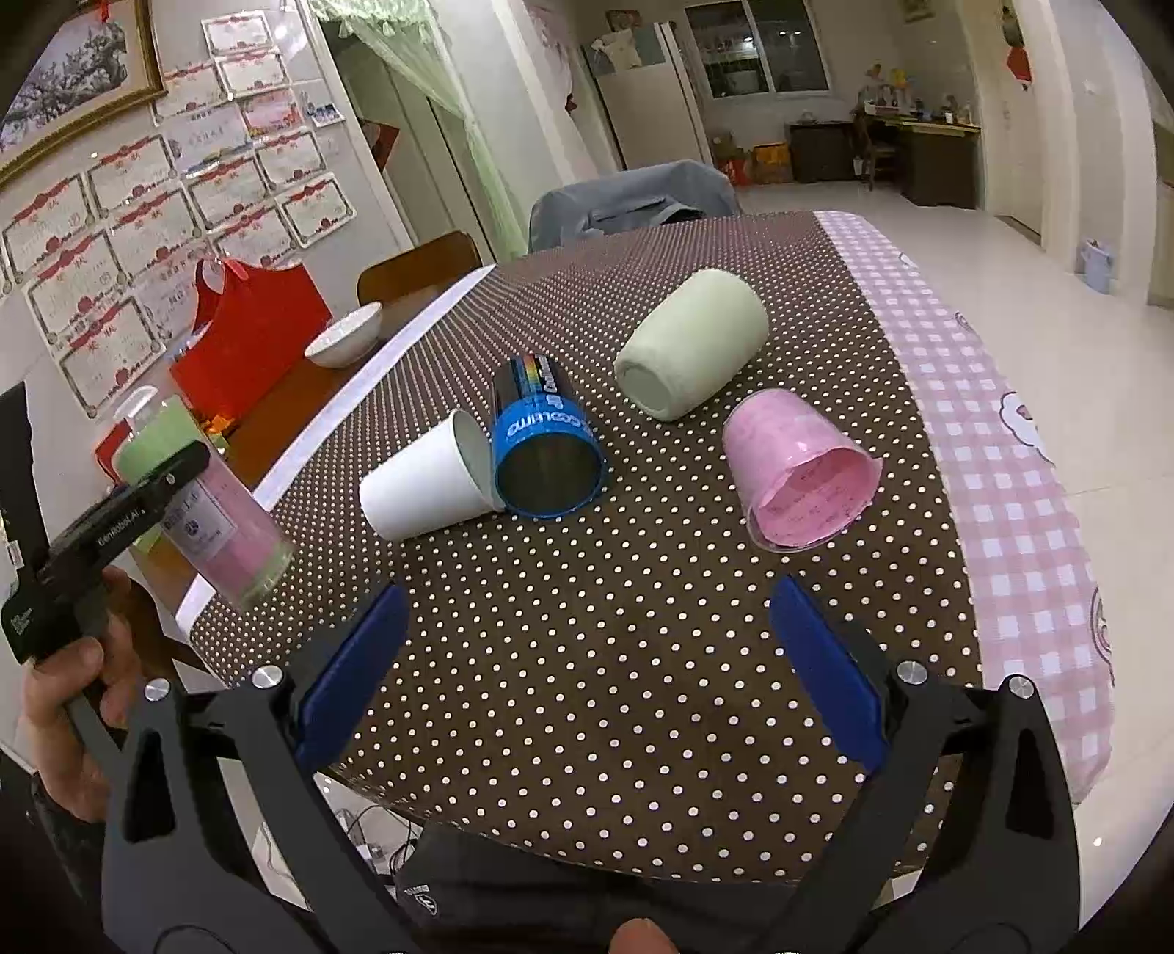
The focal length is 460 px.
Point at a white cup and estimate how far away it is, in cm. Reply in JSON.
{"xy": [426, 488], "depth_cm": 26.9}
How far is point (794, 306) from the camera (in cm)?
39.6
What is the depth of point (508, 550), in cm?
27.8
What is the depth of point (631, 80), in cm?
268.9
